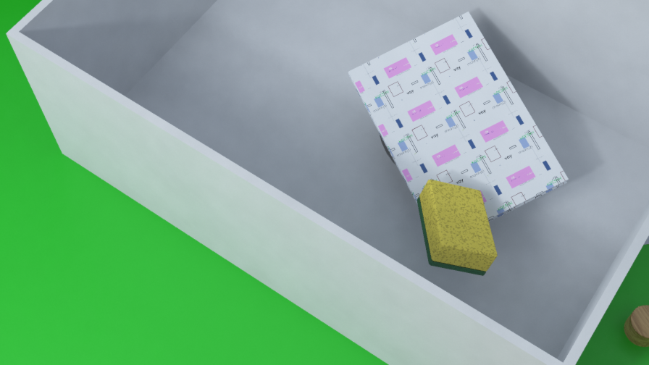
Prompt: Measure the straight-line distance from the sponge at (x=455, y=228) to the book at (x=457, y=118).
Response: 0.159 m

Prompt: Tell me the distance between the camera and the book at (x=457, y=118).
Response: 1.005 m

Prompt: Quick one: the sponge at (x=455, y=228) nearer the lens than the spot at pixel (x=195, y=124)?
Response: yes

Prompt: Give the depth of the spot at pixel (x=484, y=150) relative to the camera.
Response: 0.991 m

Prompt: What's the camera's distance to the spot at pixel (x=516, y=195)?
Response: 0.973 m

